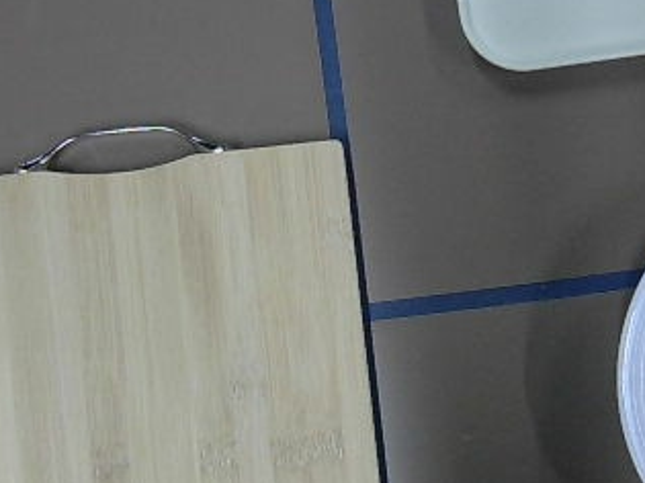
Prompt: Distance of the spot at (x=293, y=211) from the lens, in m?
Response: 0.503m

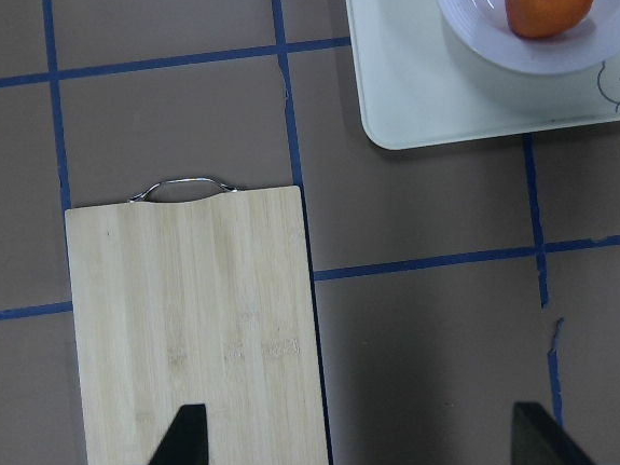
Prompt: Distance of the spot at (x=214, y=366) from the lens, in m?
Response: 0.500m

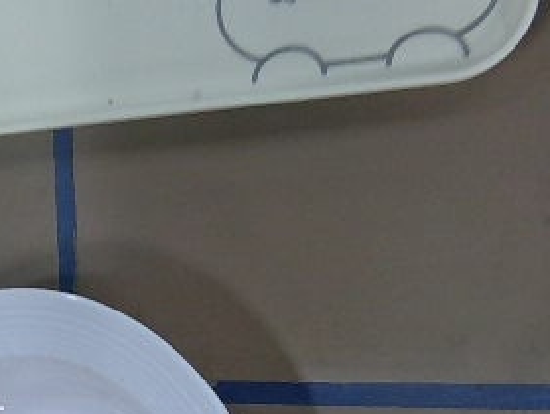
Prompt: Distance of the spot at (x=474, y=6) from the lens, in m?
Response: 0.367m

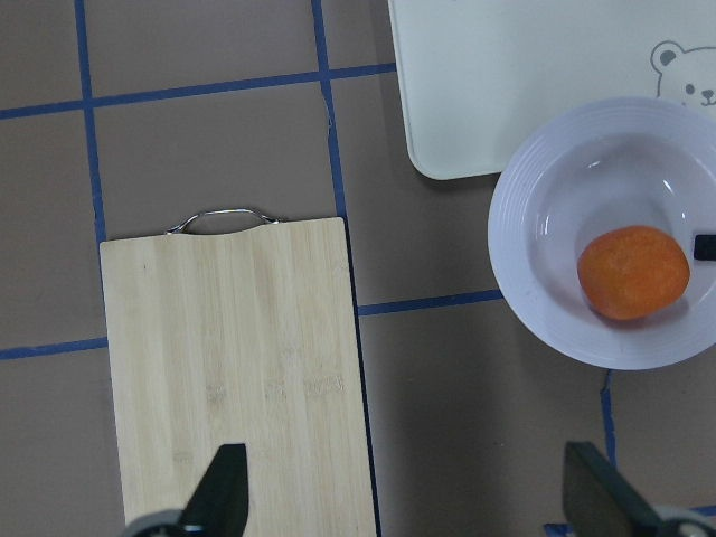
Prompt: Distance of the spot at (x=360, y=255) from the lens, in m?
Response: 0.517m

